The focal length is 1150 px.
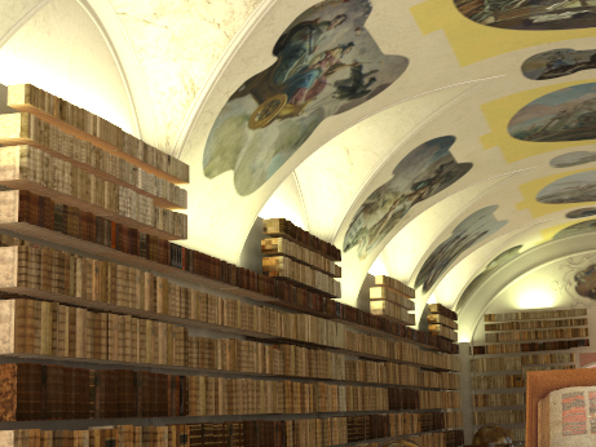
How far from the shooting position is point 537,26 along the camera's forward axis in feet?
56.4

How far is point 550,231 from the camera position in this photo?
36478 millimetres

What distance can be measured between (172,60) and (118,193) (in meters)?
2.49

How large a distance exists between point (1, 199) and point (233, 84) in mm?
4727

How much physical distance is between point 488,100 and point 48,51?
33.4 feet

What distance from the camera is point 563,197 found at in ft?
102

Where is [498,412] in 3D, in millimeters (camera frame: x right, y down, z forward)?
(6505, 6161, 37025)

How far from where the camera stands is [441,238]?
29.3m

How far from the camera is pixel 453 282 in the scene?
3661cm

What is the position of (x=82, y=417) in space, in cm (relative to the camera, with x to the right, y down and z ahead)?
(-199, 181, 1108)

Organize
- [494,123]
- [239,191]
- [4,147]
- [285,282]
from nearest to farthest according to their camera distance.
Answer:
1. [4,147]
2. [239,191]
3. [285,282]
4. [494,123]

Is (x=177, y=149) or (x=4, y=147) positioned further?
(x=177, y=149)

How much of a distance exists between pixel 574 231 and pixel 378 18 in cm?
2395

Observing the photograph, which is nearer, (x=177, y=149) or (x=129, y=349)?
(x=129, y=349)

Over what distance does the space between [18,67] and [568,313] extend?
28023 millimetres

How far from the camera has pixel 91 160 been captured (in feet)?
38.0

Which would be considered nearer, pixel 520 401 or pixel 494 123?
pixel 494 123

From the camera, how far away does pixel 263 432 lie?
16206 millimetres

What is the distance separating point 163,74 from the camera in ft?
46.4

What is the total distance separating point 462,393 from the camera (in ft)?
125

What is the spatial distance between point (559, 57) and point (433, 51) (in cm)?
282

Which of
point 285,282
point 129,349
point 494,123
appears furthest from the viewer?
point 494,123

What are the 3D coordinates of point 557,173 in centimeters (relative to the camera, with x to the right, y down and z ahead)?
(646, -123, 2805)
